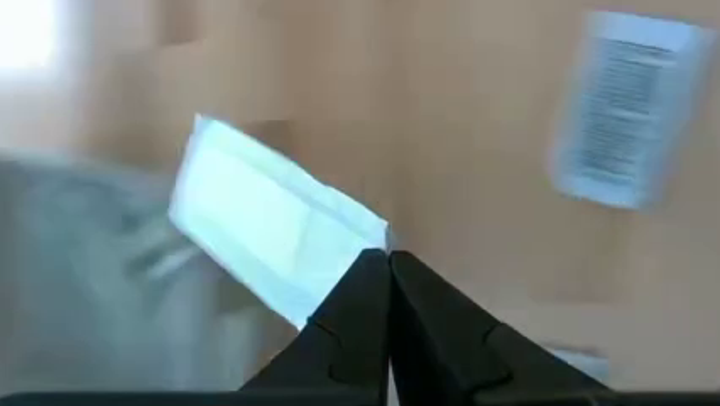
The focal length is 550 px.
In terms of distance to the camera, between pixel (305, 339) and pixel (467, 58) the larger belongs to pixel (467, 58).
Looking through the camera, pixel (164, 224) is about 26.3 centimetres away.
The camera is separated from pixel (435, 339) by 7.2 centimetres.
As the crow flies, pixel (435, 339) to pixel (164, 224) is 21.7 centimetres.
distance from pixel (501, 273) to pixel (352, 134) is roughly 7.9 centimetres
